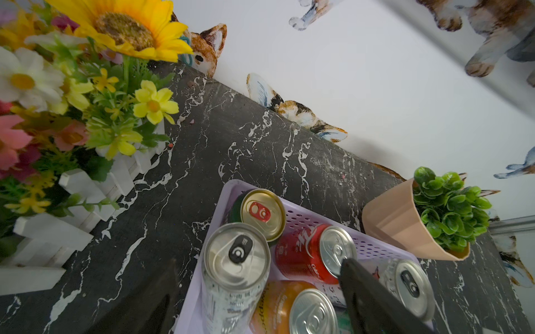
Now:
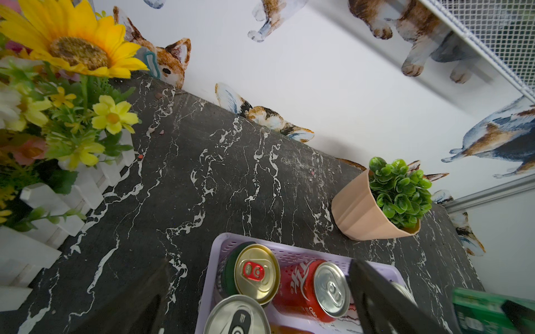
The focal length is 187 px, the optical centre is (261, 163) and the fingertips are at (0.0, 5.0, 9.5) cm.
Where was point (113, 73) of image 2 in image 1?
[159, 56]
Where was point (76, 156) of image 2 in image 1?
[114, 145]
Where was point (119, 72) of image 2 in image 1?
[165, 55]
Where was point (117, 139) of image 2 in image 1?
[154, 127]
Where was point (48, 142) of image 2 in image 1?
[89, 128]
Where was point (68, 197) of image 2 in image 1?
[103, 184]
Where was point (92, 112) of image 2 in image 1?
[133, 98]
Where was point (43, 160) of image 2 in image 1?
[82, 146]
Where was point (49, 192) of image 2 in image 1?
[86, 178]
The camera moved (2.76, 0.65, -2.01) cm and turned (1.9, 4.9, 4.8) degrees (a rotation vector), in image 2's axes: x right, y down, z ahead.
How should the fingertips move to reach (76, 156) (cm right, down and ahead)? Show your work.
Same point in image 1: (114, 145)
Lens distortion: small
With the camera's turn undone = (114, 145) rotated by (-1.9, -4.9, -4.8) degrees = (86, 164)
Shift in x = 86 - 76 = 10 px
Pixels from centre = 86 - 261 = -175 px
Depth = (focal length * move right - pixels from centre * move ahead) / shift = (187 * 2.76 - (-175) * (-2.01)) / 10 = (516.12 - 351.75) / 10 = 164.37 / 10 = 16.4 cm
Right of the camera = (x - centre x) * depth / focal length = (76 - 261) * 16.4 / 187 = -16.2 cm
Down from the camera = (y - centre y) * depth / focal length = (156 - 163) * 16.4 / 187 = -0.6 cm
From the fingertips = (right, down, depth) - fingertips = (-16.2, -0.6, 16.4) - (0.0, 5.0, 9.5) = (-16.2, -5.6, 6.9) cm
Between the fingers? no
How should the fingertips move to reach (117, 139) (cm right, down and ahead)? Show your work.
Same point in image 1: (154, 127)
Lens distortion: small
With the camera's turn undone = (154, 127) rotated by (-1.9, -4.9, -4.8) degrees = (130, 142)
Shift in x = 130 - 117 = 13 px
Pixels from centre = 130 - 261 = -131 px
Depth = (focal length * move right - pixels from centre * move ahead) / shift = (187 * 2.76 - (-131) * (-2.01)) / 13 = (516.12 - 263.31) / 13 = 252.81 / 13 = 19.4 cm
Right of the camera = (x - centre x) * depth / focal length = (117 - 261) * 19.4 / 187 = -14.9 cm
Down from the camera = (y - centre y) * depth / focal length = (139 - 163) * 19.4 / 187 = -2.5 cm
From the fingertips = (right, down, depth) - fingertips = (-14.9, -2.5, 19.4) - (0.0, 5.0, 9.5) = (-14.9, -7.5, 9.9) cm
Between the fingers? no
